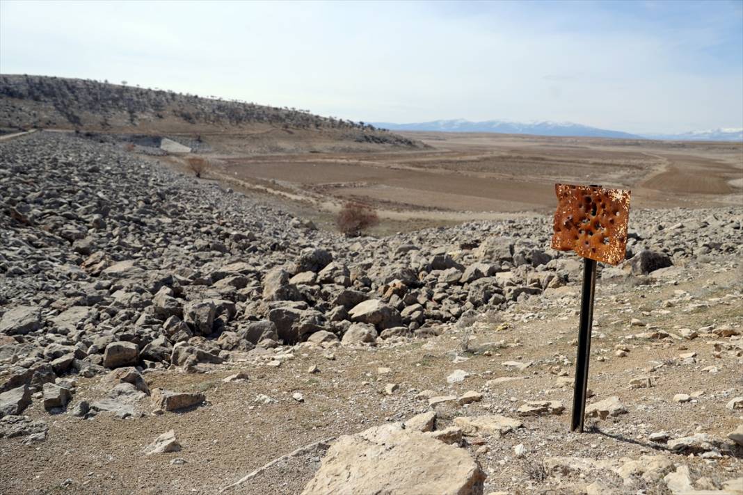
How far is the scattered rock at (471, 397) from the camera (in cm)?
602.3
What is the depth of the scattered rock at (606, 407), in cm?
521.9
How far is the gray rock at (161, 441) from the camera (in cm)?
534.0
